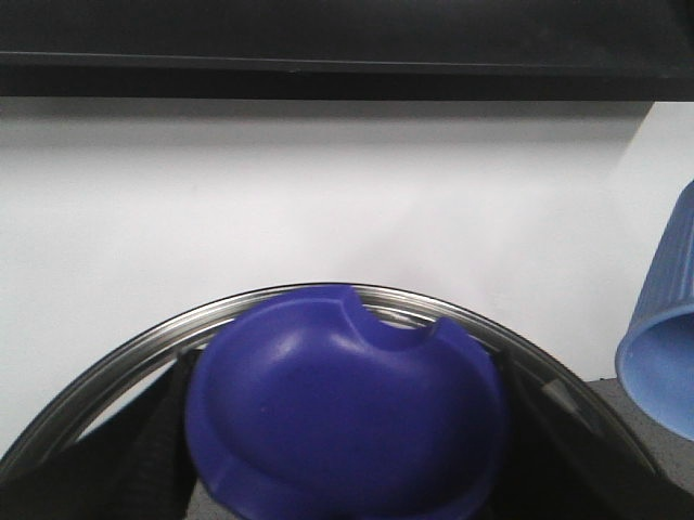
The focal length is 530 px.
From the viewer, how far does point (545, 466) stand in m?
0.084

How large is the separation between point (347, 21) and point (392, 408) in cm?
24.7

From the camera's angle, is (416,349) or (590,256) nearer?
(416,349)

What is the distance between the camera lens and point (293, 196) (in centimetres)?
39.5

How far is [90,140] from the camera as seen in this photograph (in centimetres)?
34.6

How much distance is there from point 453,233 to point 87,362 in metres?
0.304

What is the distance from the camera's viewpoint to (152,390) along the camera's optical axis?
0.300 ft

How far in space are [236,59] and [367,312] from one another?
0.217m

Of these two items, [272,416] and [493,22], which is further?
[493,22]

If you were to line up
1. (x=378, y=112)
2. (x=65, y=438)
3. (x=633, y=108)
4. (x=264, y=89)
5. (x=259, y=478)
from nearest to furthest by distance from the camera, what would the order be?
1. (x=259, y=478)
2. (x=65, y=438)
3. (x=264, y=89)
4. (x=378, y=112)
5. (x=633, y=108)

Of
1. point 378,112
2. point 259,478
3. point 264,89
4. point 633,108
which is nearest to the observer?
point 259,478

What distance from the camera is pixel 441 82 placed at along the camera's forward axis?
12.69 inches

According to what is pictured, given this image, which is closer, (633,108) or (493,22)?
(493,22)

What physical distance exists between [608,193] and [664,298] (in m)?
0.305

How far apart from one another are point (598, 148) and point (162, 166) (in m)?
0.339

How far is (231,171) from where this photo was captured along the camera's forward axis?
0.377 metres

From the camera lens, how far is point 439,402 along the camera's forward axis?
0.099 metres

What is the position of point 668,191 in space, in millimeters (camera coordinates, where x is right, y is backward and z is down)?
(280, -472, -41)

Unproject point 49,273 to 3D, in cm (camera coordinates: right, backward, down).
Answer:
(-20.7, -37.5, 2.4)

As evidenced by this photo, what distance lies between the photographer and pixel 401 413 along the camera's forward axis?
9.9 cm

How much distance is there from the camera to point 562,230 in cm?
46.4

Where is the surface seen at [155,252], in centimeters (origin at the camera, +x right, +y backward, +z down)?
(-13.8, -38.7, 1.0)
